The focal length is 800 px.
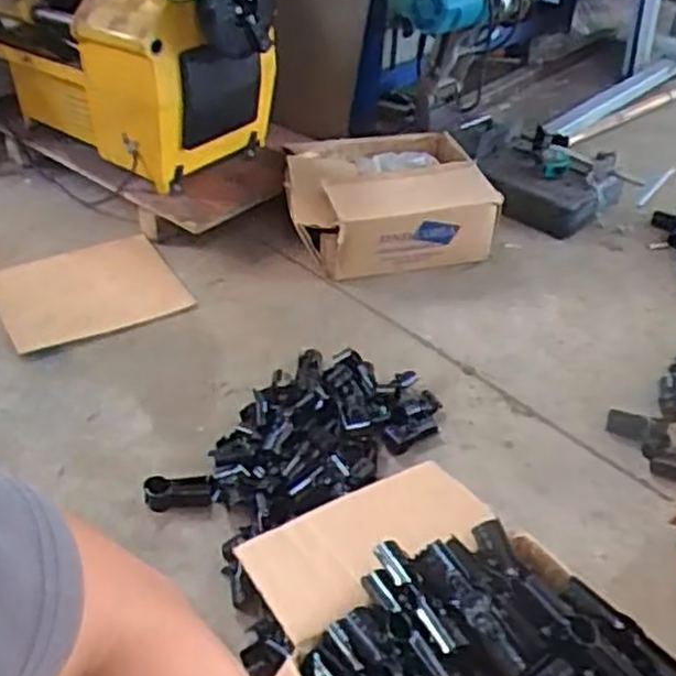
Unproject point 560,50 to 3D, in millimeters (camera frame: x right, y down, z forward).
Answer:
(669, -864, 2403)

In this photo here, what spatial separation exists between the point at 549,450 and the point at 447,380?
0.19 m

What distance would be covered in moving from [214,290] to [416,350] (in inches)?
15.81

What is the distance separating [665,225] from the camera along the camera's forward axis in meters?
1.60

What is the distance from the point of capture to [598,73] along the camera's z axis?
2215 mm

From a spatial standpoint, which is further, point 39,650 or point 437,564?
point 437,564

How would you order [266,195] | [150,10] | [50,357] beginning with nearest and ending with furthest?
[50,357], [150,10], [266,195]

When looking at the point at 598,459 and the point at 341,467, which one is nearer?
the point at 341,467

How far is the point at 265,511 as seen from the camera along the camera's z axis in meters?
1.01

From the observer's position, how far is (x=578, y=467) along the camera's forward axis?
113.8cm

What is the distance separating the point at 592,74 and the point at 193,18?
1.26 meters

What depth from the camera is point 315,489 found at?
101.5cm

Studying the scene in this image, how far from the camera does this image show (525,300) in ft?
4.78

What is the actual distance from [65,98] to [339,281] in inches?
28.87

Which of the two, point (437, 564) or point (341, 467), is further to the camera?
point (341, 467)

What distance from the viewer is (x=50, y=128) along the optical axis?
177.5 centimetres

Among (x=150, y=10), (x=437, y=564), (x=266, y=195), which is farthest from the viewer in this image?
(x=266, y=195)

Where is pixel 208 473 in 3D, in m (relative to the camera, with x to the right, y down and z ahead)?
(-0.171, 0.180, 1.066)

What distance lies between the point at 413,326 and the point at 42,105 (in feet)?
3.30

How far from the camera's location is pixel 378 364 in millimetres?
1259

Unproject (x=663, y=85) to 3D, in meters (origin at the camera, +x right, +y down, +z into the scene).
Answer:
(0.886, -0.689, 2.192)

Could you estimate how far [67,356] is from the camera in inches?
50.97

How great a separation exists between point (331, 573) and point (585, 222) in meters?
1.07
